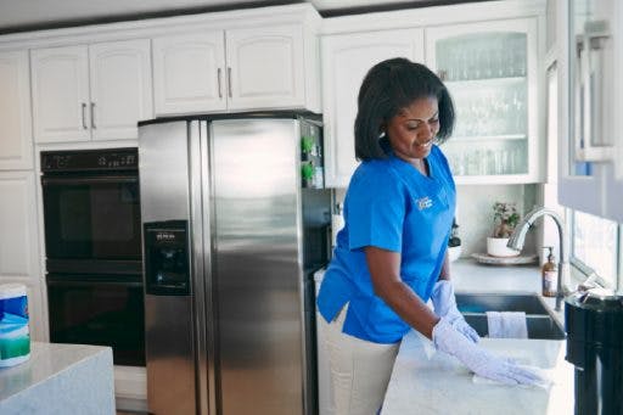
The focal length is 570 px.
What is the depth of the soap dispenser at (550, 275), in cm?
207.8
